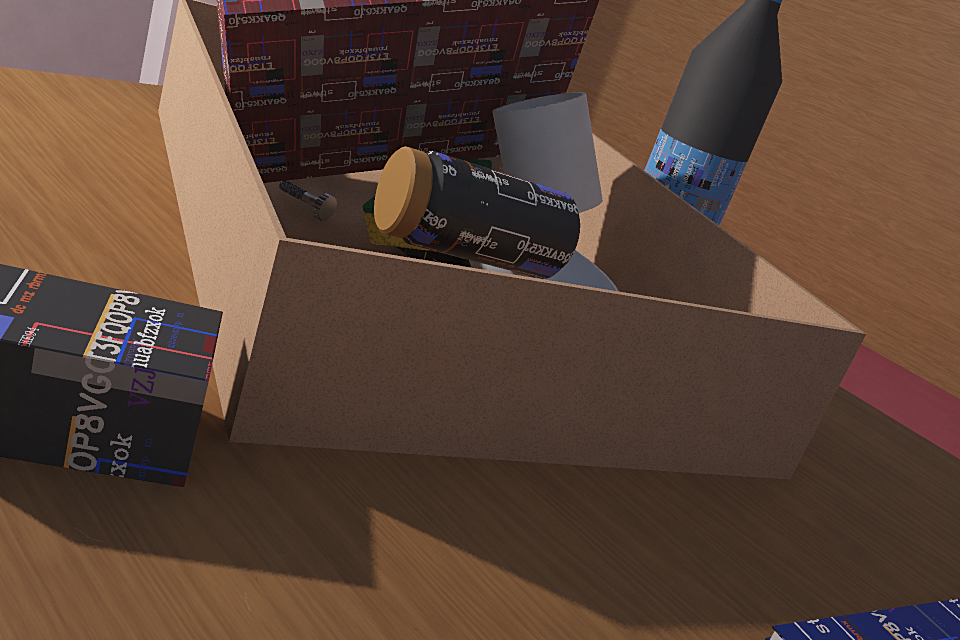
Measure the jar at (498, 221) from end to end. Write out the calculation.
True size: about 13.5 cm
Endpoints: (378, 183), (576, 246)
Apparent size = sqrt((576 - 378)^2 + (246 - 183)^2) = 208 px
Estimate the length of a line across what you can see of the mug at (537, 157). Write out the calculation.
True size: about 7.2 cm
Endpoints: (502, 163), (594, 149)
Apparent size = sqrt((594 - 502)^2 + (163 - 149)^2) = 93 px
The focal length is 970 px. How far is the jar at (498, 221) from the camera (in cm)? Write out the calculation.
Depth = focal length * true size / apparent size = 970 * 13.5 / 208 = 63.0 cm
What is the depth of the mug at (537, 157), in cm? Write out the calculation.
Depth = focal length * true size / apparent size = 970 * 7.2 / 93 = 75.1 cm
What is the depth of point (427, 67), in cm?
74.3
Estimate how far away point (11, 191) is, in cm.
72.3
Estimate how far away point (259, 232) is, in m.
0.52
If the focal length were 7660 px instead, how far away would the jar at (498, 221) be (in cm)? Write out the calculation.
Depth = focal length * true size / apparent size = 7660 * 13.5 / 208 = 497.2 cm
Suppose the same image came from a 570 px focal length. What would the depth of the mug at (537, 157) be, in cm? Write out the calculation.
Depth = focal length * true size / apparent size = 570 * 7.2 / 93 = 44.1 cm
